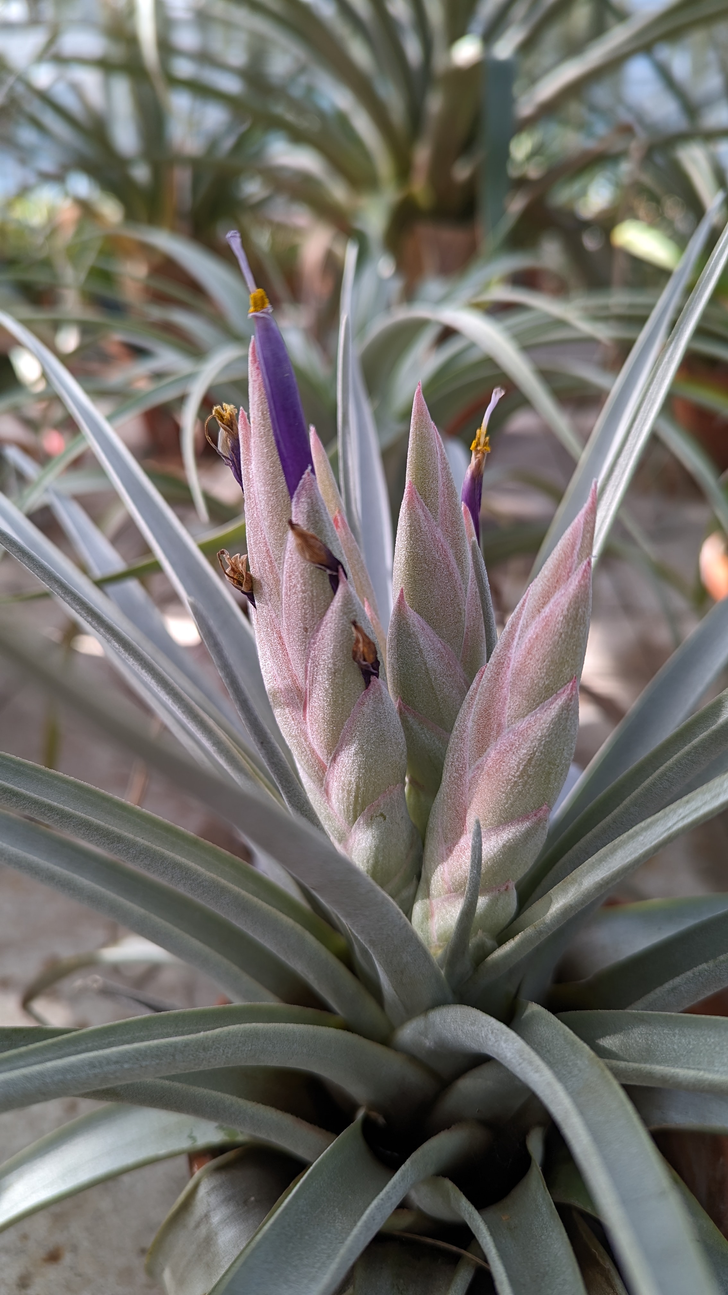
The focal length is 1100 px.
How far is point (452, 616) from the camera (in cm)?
24.9
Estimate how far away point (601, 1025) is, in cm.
23.4
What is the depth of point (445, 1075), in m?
0.248
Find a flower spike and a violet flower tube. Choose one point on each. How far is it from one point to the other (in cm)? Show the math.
Flower spike: at (430, 613), depth ≈ 24.7 cm
Violet flower tube: at (276, 380), depth ≈ 23.1 cm
Gap across the image ≈ 5.9 cm
Depth gap = 24.7 − 23.1 = 1.6 cm
Straight-line distance = √(gap across the image² + depth gap²) = √(5.9² + 1.6²) = 6.1 cm
